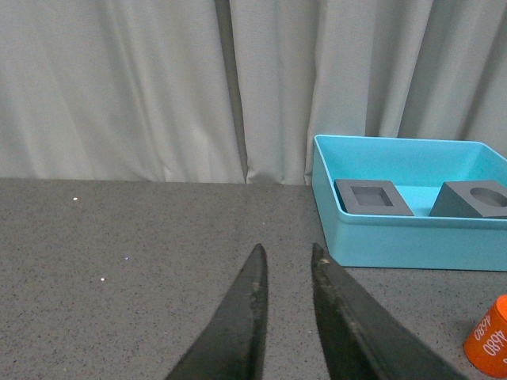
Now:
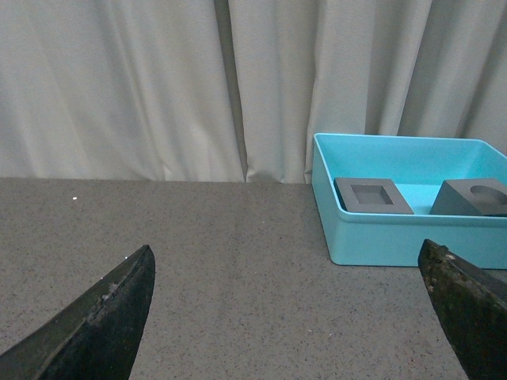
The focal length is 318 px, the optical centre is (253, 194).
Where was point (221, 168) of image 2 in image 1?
[221, 169]
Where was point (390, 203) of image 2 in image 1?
[390, 204]
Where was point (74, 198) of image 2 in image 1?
[75, 198]
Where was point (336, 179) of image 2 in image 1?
[336, 180]
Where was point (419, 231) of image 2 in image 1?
[419, 233]
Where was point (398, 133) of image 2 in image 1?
[398, 135]
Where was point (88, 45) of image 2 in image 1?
[89, 46]
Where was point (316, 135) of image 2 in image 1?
[316, 137]
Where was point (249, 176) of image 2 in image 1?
[249, 178]
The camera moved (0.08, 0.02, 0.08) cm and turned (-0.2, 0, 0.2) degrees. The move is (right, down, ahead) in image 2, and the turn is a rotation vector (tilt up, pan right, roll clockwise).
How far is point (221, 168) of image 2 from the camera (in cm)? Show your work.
In image 1: (221, 169)
Lens distortion: small
Corrected for the turn = (221, 169) rotated by (0.2, 0, -0.2) degrees = (221, 168)
Parallax in x = 221 - 221 = 0 px, too small to triangulate
Estimated depth ≈ 61.9 cm
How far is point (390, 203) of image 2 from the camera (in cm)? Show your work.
In image 1: (390, 204)
Lens distortion: small
Corrected for the turn = (390, 204) rotated by (0.2, 0, -0.2) degrees = (390, 202)
Parallax in y = 202 - 203 = -1 px, too small to triangulate
Estimated depth ≈ 44.5 cm
